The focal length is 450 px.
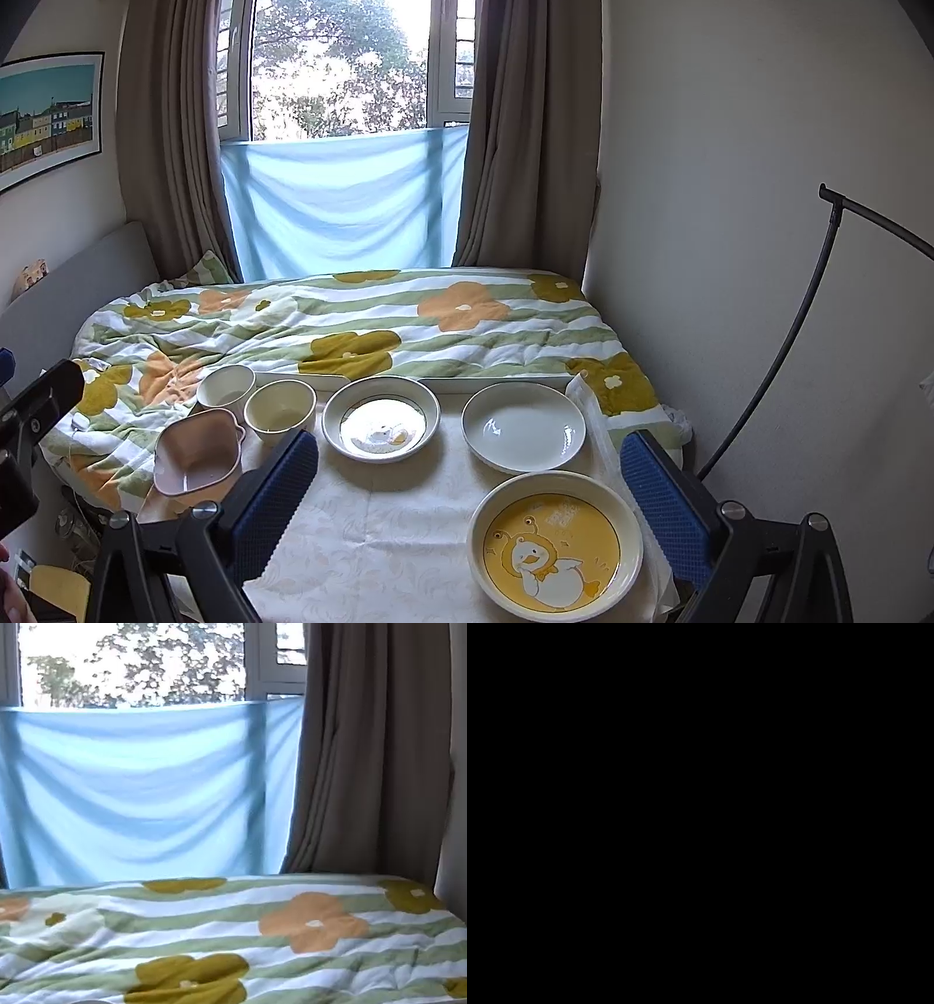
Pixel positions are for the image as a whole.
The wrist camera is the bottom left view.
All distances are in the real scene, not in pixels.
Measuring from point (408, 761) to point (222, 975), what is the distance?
39.91 inches

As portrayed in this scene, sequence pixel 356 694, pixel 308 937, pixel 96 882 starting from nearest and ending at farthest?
1. pixel 308 937
2. pixel 356 694
3. pixel 96 882

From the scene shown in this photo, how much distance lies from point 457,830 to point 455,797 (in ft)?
0.391

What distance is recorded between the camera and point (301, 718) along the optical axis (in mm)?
1566

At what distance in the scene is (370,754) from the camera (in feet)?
5.076

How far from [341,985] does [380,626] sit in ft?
3.979

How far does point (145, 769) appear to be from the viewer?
167.7 centimetres

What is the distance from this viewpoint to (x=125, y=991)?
98.0 centimetres

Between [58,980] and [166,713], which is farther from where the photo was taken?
[166,713]

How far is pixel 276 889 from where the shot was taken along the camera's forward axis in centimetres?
148.8

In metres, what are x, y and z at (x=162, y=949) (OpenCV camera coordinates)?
(-0.191, 0.366, 1.174)

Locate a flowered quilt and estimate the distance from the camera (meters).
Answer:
(132,951), 1.154 meters

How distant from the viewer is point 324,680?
1.550m

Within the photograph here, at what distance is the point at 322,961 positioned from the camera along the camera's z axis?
1135 millimetres

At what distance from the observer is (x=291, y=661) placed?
1.713 m

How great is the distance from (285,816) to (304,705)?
44.1 centimetres

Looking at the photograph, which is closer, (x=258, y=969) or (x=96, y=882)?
(x=258, y=969)

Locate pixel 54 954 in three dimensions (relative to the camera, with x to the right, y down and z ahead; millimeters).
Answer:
(-490, 373, 1110)
